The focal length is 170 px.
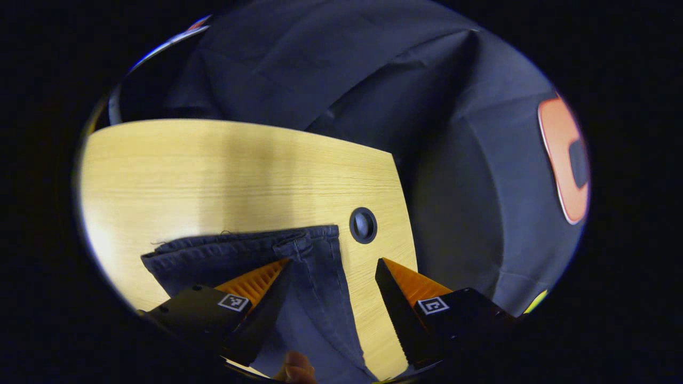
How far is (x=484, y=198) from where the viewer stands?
198 mm

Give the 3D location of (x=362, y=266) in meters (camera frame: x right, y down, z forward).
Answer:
(0.031, 0.110, 0.211)

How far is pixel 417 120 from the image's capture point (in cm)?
29.4

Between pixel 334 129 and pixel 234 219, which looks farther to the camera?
pixel 334 129

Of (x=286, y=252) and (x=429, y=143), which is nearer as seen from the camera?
(x=286, y=252)

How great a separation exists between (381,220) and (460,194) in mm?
144

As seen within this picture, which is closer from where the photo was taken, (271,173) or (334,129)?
(271,173)

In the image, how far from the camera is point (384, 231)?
0.257m

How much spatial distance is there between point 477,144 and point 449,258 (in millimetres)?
230

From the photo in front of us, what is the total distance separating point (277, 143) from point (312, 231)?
0.122m

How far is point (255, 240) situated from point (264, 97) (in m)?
0.496

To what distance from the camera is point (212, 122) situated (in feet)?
0.442

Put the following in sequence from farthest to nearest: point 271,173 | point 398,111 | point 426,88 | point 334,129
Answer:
point 334,129 → point 398,111 → point 426,88 → point 271,173

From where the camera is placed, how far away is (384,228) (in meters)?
0.258

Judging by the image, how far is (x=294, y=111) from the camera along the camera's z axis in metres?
0.449

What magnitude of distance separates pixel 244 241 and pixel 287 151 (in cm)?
12.4

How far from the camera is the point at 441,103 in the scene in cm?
23.9

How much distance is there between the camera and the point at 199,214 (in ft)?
0.369

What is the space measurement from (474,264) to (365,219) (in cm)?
22.0

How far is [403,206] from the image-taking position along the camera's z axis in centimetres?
31.1

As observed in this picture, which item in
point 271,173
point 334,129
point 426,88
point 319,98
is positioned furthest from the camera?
point 334,129

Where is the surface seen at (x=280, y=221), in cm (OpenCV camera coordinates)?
(-5.9, 3.0, 16.3)

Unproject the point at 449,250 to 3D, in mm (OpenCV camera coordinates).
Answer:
(196, 112, 246)
